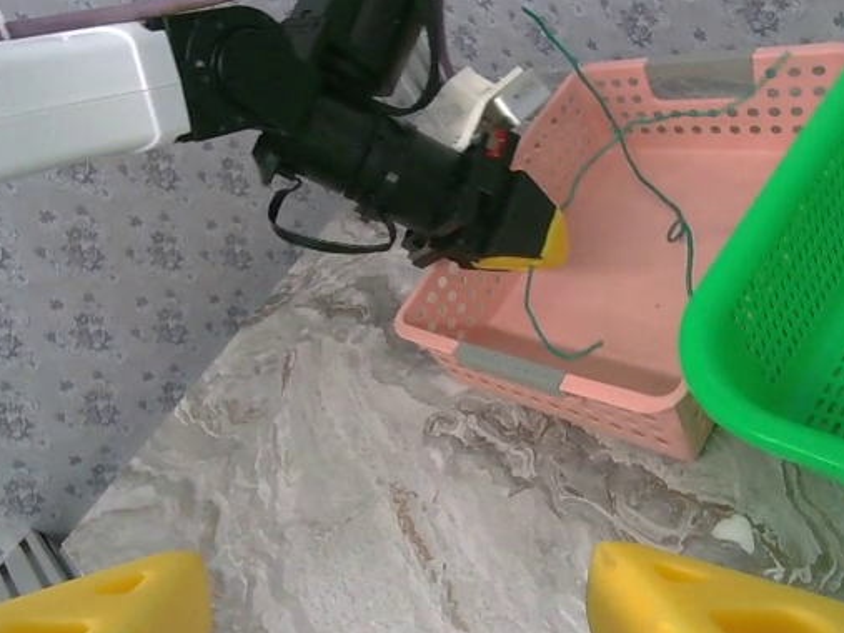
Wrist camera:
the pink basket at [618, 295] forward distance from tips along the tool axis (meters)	0.380
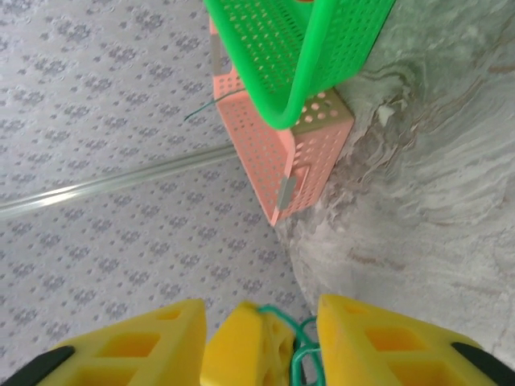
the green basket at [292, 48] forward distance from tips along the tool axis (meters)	0.320
